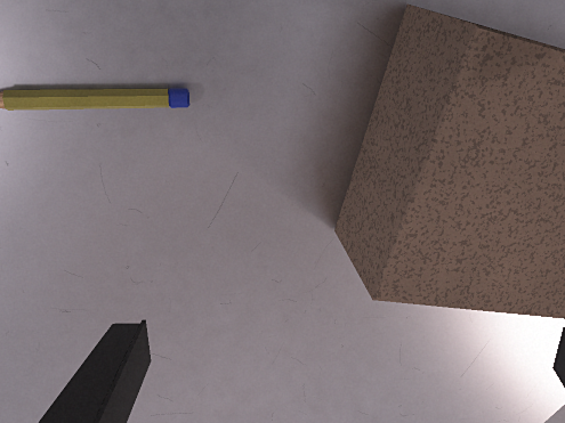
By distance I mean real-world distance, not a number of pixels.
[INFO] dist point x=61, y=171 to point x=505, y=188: 19.3 centimetres
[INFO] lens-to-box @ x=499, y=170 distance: 21.4 centimetres
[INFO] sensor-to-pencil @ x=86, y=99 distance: 22.9 centimetres
